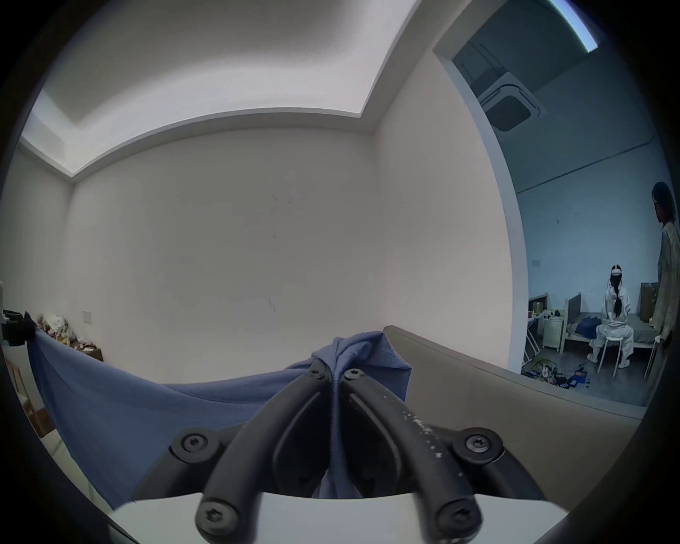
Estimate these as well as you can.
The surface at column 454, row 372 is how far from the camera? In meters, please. 0.532 meters
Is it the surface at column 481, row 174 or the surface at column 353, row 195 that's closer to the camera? the surface at column 481, row 174
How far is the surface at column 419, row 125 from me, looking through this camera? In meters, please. 0.742 meters
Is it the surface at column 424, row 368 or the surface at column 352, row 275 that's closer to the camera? the surface at column 424, row 368
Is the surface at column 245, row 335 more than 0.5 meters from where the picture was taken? yes
